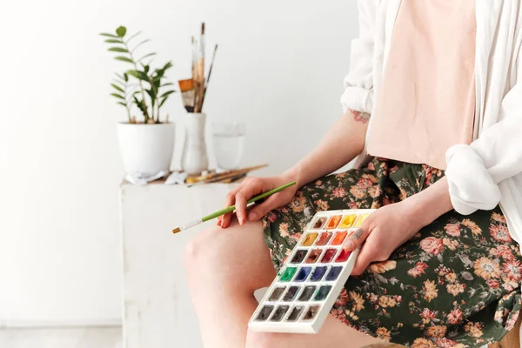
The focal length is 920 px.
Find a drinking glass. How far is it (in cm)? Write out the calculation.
Location: (229, 143)
Edge pixels: (228, 169), (229, 122)
Apparent size = sqrt((229 - 228)^2 + (169 - 122)^2) = 47 px
True size ≈ 9.2 cm
Depth = focal length * true size / apparent size = 920 * 9.2 / 47 = 180.1 cm
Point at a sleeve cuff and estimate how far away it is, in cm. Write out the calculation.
Location: (470, 181)
Edge pixels: (453, 145), (482, 209)
Apparent size = sqrt((482 - 453)^2 + (209 - 145)^2) = 70 px
True size ≈ 9.4 cm
Depth = focal length * true size / apparent size = 920 * 9.4 / 70 = 123.5 cm
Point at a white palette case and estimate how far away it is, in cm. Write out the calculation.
Location: (310, 276)
Edge pixels: (274, 331), (353, 210)
Apparent size = sqrt((353 - 274)^2 + (331 - 210)^2) = 145 px
True size ≈ 18.9 cm
Depth = focal length * true size / apparent size = 920 * 18.9 / 145 = 119.9 cm
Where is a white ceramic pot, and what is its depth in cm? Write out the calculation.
Location: (195, 144)
Edge pixels: (194, 174), (195, 113)
Apparent size = sqrt((195 - 194)^2 + (174 - 113)^2) = 61 px
True size ≈ 12.0 cm
Depth = focal length * true size / apparent size = 920 * 12.0 / 61 = 181.0 cm
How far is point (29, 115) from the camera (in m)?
1.981
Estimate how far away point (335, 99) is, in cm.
198.9
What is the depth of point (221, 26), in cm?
194.9
